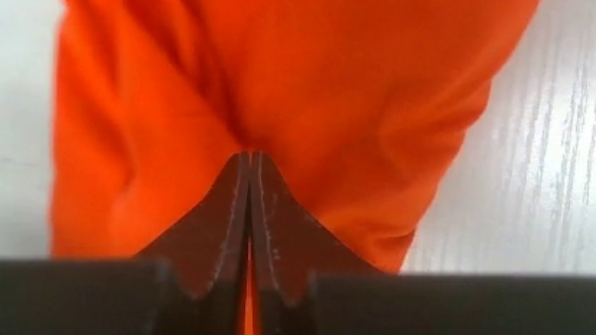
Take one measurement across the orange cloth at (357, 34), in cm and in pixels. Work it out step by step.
Physical size ~ 18.8 cm
Opposite edges: (64, 20), (515, 42)
Size in pixels = sqrt((515 - 64)**2 + (42 - 20)**2) = 452 px
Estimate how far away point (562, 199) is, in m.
0.206
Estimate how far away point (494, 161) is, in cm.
21.3
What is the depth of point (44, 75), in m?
0.284
